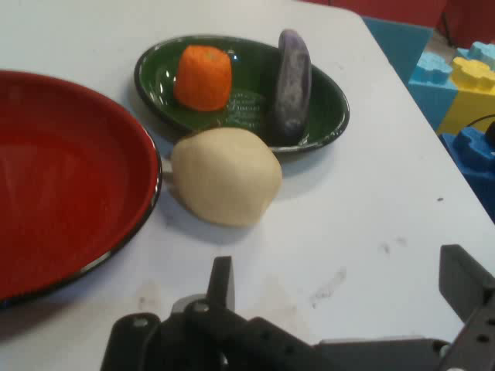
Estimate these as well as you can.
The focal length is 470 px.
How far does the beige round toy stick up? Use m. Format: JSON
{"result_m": 0.069}
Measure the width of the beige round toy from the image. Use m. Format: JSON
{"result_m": 0.084}
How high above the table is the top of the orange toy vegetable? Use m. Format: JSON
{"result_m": 0.053}
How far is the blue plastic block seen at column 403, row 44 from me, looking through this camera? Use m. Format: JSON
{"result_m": 1.180}
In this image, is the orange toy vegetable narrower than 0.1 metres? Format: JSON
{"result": true}
